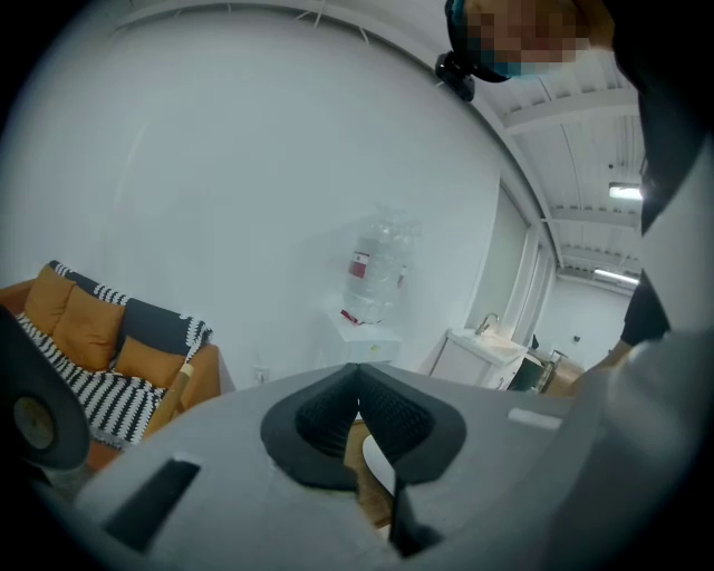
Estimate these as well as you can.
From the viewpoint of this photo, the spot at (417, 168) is 90 centimeters away.
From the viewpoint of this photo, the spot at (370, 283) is 66 centimeters away.
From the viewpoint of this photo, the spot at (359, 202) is 82 centimeters away.
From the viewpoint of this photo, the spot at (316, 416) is 7 centimeters away.
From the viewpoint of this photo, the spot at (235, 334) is 73 centimeters away.
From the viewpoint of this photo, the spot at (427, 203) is 97 centimeters away.
